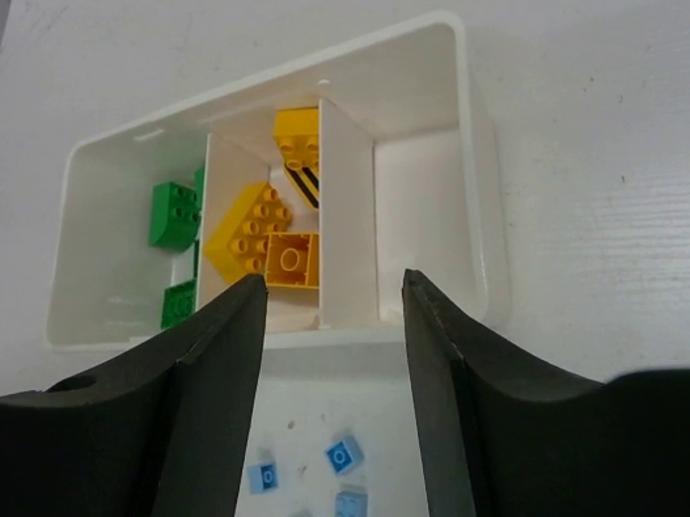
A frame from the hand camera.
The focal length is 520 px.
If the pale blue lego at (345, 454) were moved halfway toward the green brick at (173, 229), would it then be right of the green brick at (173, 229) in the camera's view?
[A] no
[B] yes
[B]

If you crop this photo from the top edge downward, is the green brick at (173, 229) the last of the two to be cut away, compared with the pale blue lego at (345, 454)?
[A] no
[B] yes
[A]

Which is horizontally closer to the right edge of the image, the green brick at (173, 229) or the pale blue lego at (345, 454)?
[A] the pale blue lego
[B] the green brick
[A]

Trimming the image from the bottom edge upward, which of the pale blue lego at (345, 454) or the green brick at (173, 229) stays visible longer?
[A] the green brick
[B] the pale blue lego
[A]

